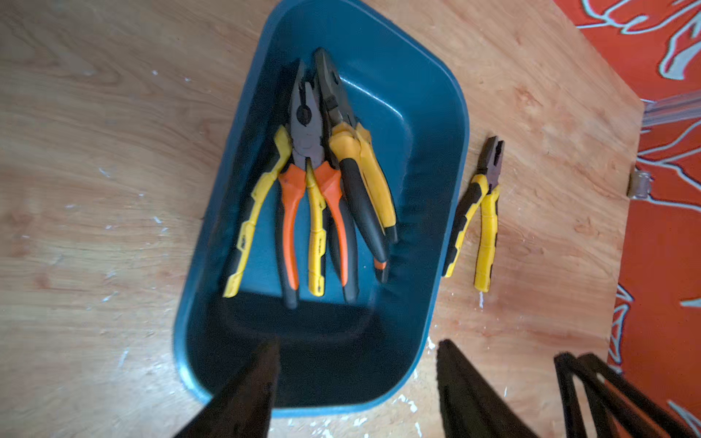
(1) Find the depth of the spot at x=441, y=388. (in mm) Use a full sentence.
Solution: From where the picture was taken, the spot at x=441, y=388 is about 93 millimeters away.
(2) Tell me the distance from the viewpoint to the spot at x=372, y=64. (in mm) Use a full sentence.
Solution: Seen from the camera, the spot at x=372, y=64 lies at a depth of 201 millimeters.
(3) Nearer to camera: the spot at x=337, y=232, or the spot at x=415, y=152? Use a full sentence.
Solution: Between the spot at x=415, y=152 and the spot at x=337, y=232, the nearer to the camera turns out to be the spot at x=337, y=232.
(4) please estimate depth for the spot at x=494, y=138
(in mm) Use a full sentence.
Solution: The spot at x=494, y=138 lies at roughly 303 millimeters from the camera.
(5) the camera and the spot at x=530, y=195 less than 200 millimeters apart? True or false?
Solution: False.
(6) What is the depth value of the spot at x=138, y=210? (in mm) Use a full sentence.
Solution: Measured from the camera, the spot at x=138, y=210 is 166 millimeters away.
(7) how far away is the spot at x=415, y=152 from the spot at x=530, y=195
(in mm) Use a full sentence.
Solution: The real-world distance between the spot at x=530, y=195 and the spot at x=415, y=152 is approximately 220 millimeters.
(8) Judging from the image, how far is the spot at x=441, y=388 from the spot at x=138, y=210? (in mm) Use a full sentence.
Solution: A string stretched from the spot at x=441, y=388 to the spot at x=138, y=210 would measure 204 millimeters.
